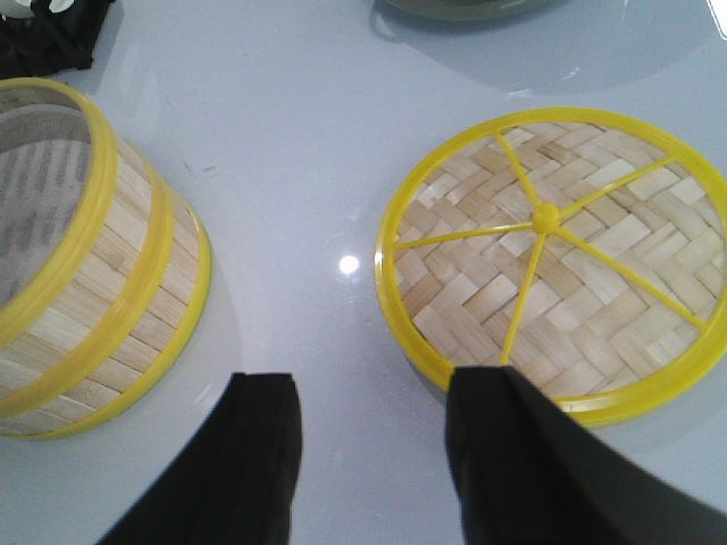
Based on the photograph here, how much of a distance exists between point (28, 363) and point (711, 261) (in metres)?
0.380

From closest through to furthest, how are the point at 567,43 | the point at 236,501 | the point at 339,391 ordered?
the point at 236,501
the point at 339,391
the point at 567,43

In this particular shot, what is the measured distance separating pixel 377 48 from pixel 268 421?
468 mm

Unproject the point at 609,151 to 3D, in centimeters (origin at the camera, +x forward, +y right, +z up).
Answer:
(35.9, 15.9, 6.9)

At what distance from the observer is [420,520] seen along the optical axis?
312 mm

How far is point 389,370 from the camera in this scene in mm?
357

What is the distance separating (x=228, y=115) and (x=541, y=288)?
0.327 m

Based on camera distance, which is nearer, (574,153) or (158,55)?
(574,153)

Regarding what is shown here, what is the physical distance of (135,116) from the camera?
1.775 feet

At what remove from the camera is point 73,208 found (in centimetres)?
36.1

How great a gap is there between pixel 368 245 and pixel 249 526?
0.341 m

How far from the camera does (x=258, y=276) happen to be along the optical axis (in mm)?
417

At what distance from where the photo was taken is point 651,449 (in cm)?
30.1

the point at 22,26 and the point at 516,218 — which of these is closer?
the point at 516,218

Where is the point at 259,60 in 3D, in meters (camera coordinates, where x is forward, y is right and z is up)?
(0.535, -0.095, 0.189)

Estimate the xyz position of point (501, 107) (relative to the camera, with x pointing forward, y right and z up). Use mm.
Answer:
(435, 110, 118)

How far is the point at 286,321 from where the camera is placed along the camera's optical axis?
1.287 ft

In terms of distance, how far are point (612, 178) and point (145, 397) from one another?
1.111 feet

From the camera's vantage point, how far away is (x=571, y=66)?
1.433 ft

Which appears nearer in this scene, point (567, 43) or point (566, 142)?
point (566, 142)

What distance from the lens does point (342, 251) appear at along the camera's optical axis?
0.409 metres

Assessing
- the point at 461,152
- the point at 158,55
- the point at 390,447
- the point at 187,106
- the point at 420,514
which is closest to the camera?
the point at 420,514

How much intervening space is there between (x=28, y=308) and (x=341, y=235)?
205mm
